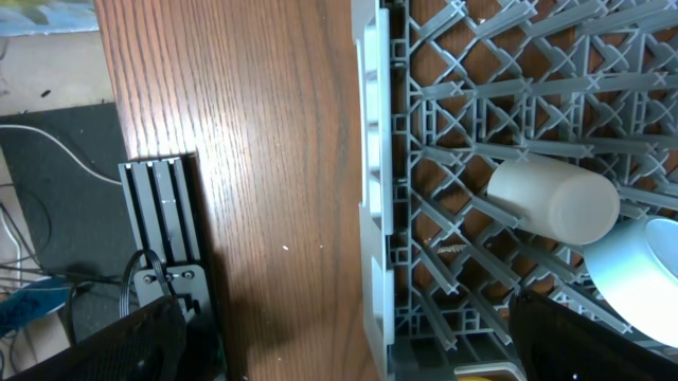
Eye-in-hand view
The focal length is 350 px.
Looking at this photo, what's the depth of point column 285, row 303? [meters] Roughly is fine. Roughly 0.38 meters
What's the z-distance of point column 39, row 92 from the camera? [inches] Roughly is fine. Roughly 44 inches
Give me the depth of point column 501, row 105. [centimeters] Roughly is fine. Roughly 33 centimeters
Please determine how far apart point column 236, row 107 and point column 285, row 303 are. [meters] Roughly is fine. Roughly 0.21 meters
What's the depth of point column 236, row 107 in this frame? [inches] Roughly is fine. Roughly 13 inches
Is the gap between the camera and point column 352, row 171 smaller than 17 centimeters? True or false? False
